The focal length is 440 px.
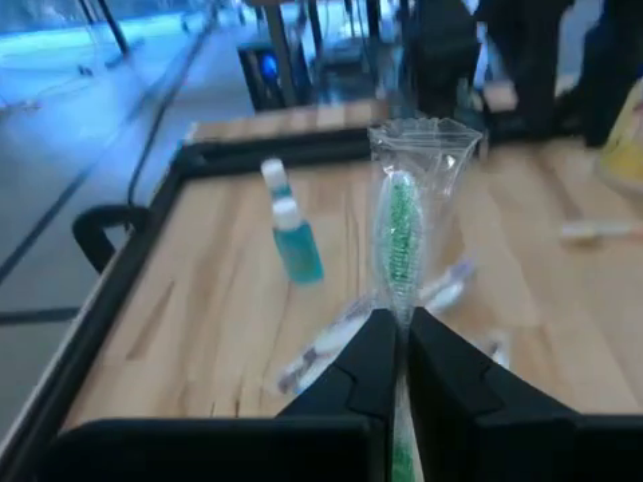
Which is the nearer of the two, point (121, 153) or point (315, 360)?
point (315, 360)

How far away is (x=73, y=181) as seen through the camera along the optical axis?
2.63 metres

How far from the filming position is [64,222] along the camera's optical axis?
2300 millimetres

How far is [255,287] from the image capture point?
450 millimetres

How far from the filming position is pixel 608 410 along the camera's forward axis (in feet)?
0.94

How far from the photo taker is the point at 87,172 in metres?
2.69

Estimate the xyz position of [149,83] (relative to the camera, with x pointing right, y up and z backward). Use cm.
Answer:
(-138.6, 127.8, -365.7)

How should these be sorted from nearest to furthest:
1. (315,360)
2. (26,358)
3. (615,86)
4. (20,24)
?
(615,86)
(315,360)
(26,358)
(20,24)

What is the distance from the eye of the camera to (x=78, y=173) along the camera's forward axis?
2.69 m

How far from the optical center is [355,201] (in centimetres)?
52.9

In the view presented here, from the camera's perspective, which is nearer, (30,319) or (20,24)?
(30,319)

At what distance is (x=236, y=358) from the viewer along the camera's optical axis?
0.39 m

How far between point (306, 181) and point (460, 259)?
244 mm

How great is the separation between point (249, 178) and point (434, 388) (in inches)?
22.24

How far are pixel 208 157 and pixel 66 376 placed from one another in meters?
0.36

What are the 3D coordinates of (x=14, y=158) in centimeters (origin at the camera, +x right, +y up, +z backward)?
(-199.8, 53.8, -301.2)

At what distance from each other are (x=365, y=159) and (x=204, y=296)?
285 mm

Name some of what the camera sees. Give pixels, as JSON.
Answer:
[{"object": "clear wrapper", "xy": [401, 234]}]
